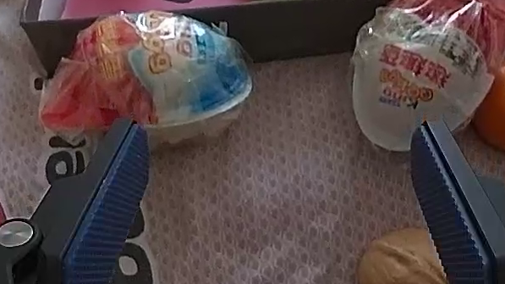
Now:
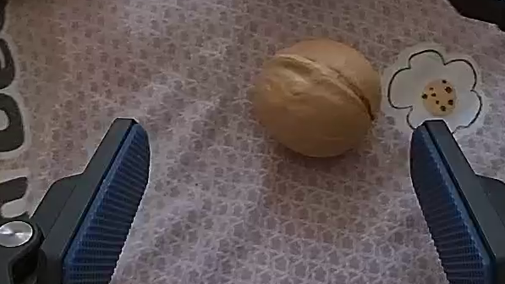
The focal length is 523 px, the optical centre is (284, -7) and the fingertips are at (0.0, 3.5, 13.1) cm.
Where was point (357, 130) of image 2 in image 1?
out of view
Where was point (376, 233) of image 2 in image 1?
out of view
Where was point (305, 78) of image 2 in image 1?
[404, 267]
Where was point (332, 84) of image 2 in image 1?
[425, 274]
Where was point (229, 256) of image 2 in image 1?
out of view
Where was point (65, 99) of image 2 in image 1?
[193, 257]
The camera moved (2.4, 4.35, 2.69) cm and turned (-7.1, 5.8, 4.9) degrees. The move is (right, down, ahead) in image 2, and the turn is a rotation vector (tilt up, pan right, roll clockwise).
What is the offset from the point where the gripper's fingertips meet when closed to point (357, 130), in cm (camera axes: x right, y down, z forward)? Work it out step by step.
Same point in image 1: out of view, so can't triangulate
Estimated depth ≈ 13.2 cm
Right of the camera ≈ 1.9 cm
Down from the camera ≈ 3.6 cm
Offset = (right, down, depth) − fingertips = (1.9, 3.6, 13.2) − (0.0, 3.5, 13.1) = (1.9, 0.1, 0.1) cm
If I closed now, would that point be between the fingertips? yes
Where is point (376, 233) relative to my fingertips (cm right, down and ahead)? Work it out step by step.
Same point in image 1: out of view, so can't triangulate
Estimated depth ≈ 12.6 cm
Right of the camera ≈ 2.4 cm
Down from the camera ≈ 6.3 cm
Offset = (right, down, depth) − fingertips = (2.4, 6.3, 12.6) − (0.0, 3.5, 13.1) = (2.4, 2.8, -0.5) cm
If I closed now, would that point be between the fingertips? no
